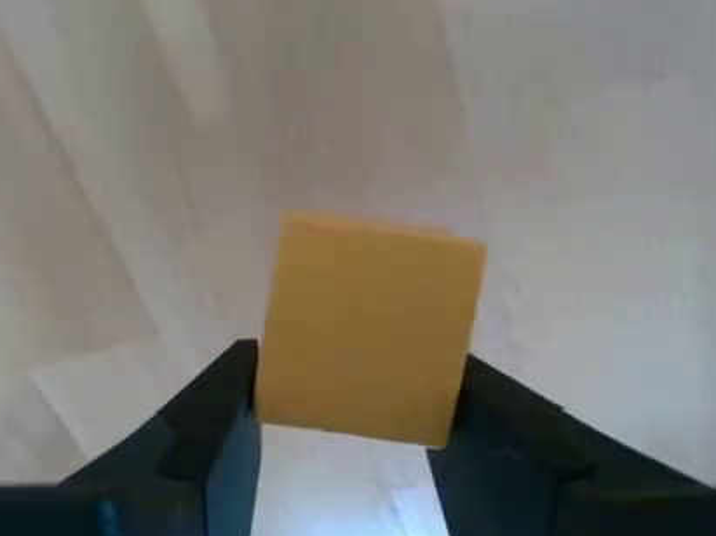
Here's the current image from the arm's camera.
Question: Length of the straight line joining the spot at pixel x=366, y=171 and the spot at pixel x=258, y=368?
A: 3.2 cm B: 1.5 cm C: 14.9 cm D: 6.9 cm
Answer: D

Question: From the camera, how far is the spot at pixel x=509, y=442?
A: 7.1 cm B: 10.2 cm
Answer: A

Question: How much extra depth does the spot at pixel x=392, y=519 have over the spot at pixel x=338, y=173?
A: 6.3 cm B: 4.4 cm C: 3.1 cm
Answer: A

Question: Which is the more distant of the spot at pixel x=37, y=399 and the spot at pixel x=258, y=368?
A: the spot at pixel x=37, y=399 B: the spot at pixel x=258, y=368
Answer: A

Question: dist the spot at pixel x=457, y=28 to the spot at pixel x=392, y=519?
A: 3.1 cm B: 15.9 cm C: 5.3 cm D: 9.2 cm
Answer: B

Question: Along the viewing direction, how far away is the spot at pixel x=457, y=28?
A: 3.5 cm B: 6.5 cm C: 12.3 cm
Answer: C

